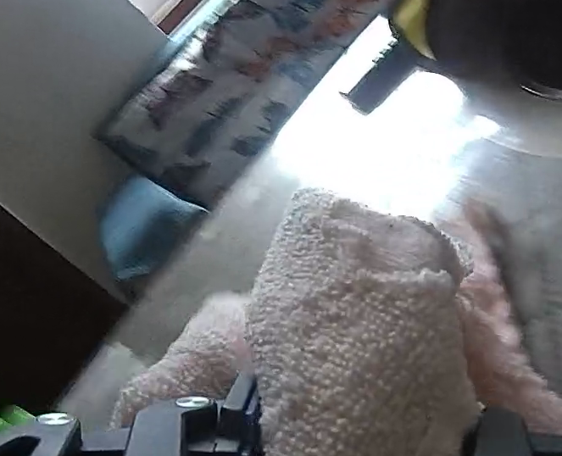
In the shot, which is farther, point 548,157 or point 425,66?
point 425,66

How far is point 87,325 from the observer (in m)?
2.225

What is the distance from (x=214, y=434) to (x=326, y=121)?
1.489 ft

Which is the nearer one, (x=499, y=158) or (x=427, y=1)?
(x=499, y=158)

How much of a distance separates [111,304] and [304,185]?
5.930ft

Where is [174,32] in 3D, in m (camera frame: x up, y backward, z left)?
(0.705, -2.194, 0.393)

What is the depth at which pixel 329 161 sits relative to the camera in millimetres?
471

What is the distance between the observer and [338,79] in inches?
23.33

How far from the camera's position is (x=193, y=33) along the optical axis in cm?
196.4

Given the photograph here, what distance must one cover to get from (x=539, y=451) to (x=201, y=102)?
5.981 feet

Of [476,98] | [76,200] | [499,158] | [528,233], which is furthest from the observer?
[76,200]

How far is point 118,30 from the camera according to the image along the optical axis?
1972 mm

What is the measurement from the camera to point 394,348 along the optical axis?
0.102 meters

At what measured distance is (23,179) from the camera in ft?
6.358

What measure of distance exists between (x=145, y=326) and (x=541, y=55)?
1.273 feet

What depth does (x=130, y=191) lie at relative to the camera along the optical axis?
68.22 inches

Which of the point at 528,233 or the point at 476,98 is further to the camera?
the point at 476,98

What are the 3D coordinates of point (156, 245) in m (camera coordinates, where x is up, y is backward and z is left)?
(-0.036, -1.304, 0.260)

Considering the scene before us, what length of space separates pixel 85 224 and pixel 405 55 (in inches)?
67.50

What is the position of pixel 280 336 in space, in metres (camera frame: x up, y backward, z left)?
(-0.019, -0.112, 0.000)

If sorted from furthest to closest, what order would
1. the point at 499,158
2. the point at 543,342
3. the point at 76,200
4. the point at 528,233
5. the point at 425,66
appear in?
the point at 76,200
the point at 425,66
the point at 499,158
the point at 528,233
the point at 543,342

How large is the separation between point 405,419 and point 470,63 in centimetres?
35.1

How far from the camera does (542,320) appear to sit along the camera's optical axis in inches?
8.58
